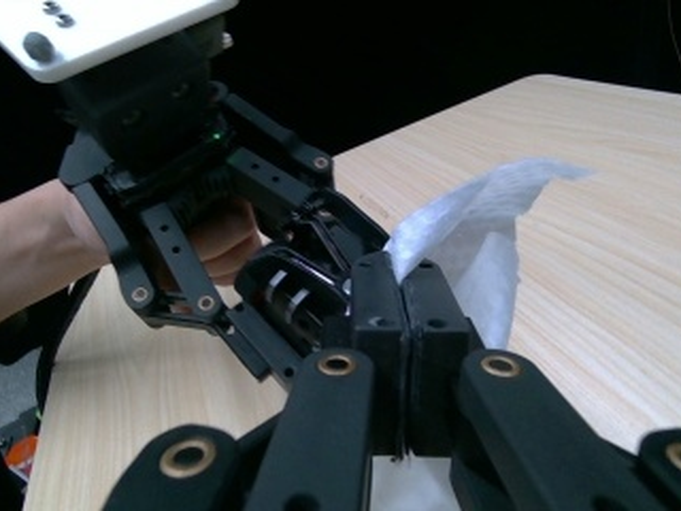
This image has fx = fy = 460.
how far away is the white wipe at pixel (473, 226) from the camera in this shot
No need to be exact. approx. 122 mm
how far away is the spot at pixel (288, 284) from the camera in this shot
No need to be exact. approx. 144 mm
how far away is the spot at pixel (341, 216) from the camera in this shot
No need to be exact. approx. 176 mm
how far away is the spot at pixel (441, 399) from the camera in this shot
No need to be exact. approx. 78 mm
